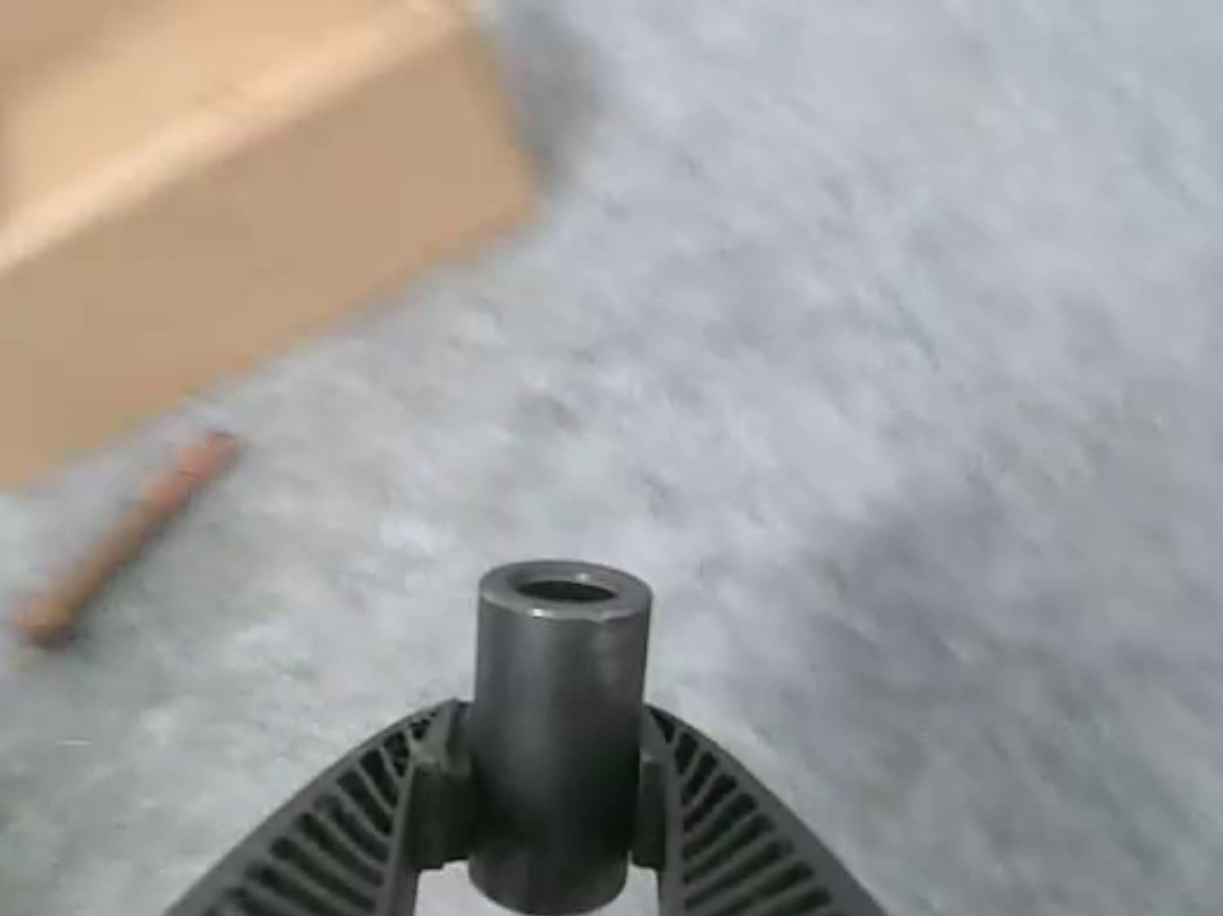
The sleeve at x=563, y=675 width? A rough figure will do.
=> 2 centimetres.
The sleeve at x=563, y=675 is how far from the camera? A rough figure will do.
=> 12 centimetres.
I need the length of the sleeve at x=563, y=675. A rough figure will do.
=> 4 centimetres.
